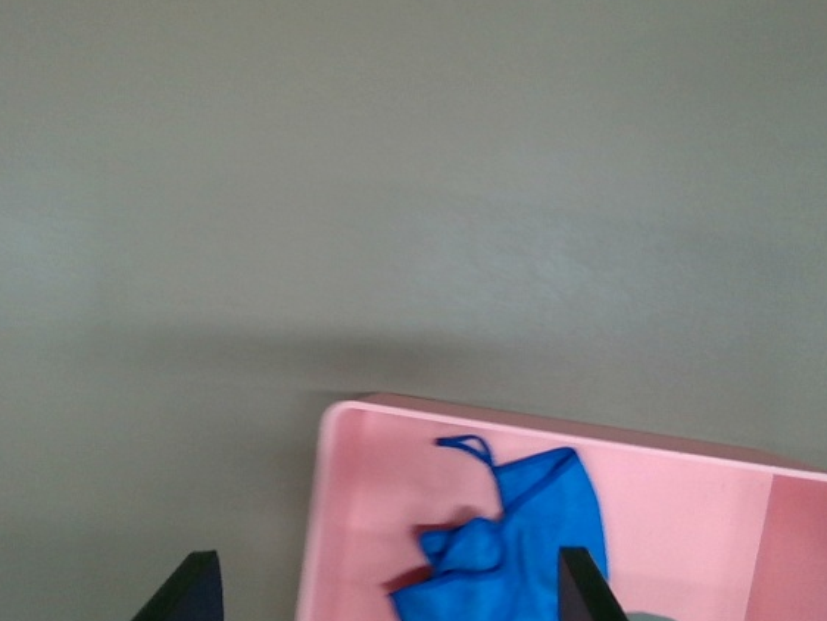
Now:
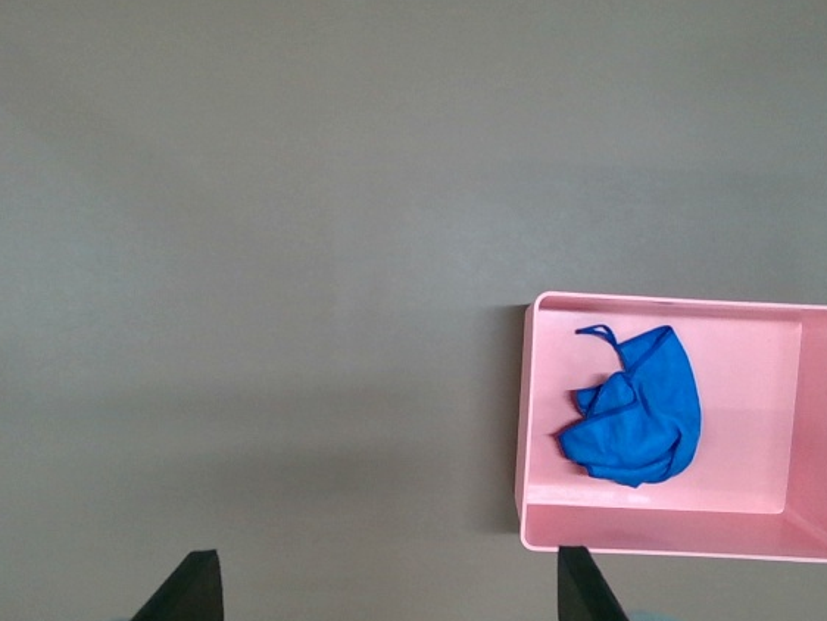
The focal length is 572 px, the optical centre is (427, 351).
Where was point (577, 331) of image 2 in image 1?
[438, 441]
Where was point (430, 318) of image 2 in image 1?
[224, 398]
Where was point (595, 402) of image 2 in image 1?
[447, 553]
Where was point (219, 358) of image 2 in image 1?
out of view
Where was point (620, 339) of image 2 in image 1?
[500, 459]
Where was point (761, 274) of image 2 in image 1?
[722, 384]
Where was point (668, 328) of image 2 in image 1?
[572, 453]
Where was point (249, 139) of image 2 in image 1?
out of view
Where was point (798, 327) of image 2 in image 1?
[768, 469]
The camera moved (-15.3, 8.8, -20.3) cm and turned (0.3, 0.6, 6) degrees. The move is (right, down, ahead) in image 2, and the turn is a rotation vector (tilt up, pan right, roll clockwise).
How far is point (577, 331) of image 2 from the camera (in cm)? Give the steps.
In image 1: (438, 441)
Lens distortion: small
With the camera's turn undone = (438, 441) rotated by (-0.3, -0.6, -6) degrees = (442, 443)
Shift in x = 442 - 577 = -135 px
Pixels from centre = 442 - 427 = 15 px
Depth = (focal length * move right - pixels from centre * move ahead) / shift = (572 * (-15.3) - 15 * (-20.3)) / (-135) = (-8751.6 - (-304.5)) / (-135) = -8447.1 / (-135) = 62.6 cm
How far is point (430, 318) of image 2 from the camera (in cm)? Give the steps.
In image 1: (224, 398)
Lens distortion: small
With the camera's turn undone = (224, 398) rotated by (-0.3, -0.6, -6) degrees = (223, 423)
Shift in x = 223 - 430 = -207 px
Pixels from centre = 223 - 427 = -204 px
Depth = (focal length * move right - pixels from centre * move ahead) / shift = (572 * (-15.3) - (-204) * (-20.3)) / (-207) = (-8751.6 - 4141.2) / (-207) = -12892.8 / (-207) = 62.3 cm
